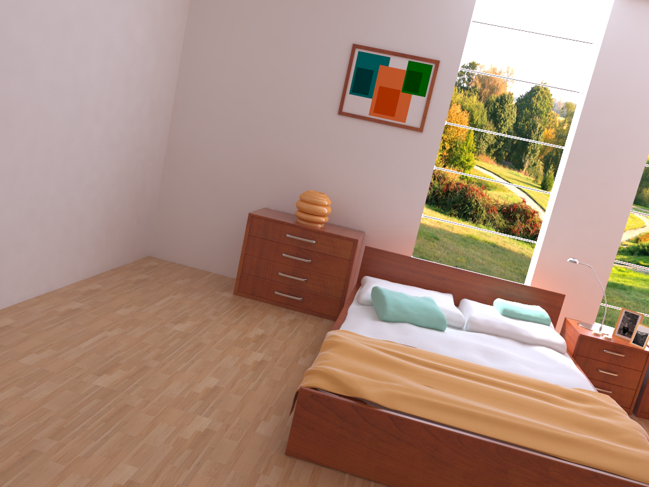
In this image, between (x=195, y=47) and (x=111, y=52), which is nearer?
(x=111, y=52)

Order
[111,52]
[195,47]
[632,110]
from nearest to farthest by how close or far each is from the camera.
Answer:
[111,52], [632,110], [195,47]

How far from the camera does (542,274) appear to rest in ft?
13.6

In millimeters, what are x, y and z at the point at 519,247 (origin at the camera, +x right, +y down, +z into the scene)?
(2131, 45, 6145)

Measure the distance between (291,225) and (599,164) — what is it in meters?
2.21

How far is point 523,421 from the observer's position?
2.26 metres

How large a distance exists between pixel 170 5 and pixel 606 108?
315cm

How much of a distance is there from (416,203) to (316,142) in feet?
2.92

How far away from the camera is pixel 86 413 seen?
88.6 inches

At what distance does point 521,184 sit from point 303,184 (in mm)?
2861

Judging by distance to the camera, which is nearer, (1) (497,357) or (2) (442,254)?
(1) (497,357)

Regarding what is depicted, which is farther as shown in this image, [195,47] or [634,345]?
[195,47]

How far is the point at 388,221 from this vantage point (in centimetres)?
427

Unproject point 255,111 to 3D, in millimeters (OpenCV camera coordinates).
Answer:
(-529, -1017, 4324)

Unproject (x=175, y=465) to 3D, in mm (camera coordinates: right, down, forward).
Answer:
(-544, 808, 2050)

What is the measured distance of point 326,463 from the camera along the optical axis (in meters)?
2.24

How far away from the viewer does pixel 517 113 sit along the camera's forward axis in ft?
19.5

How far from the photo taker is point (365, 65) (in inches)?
163

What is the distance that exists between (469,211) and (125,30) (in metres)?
4.02

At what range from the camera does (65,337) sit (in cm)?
286

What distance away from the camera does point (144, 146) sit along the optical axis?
4.14 metres

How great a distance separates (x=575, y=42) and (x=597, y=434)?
468 centimetres

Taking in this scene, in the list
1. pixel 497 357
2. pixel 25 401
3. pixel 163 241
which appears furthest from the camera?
pixel 163 241
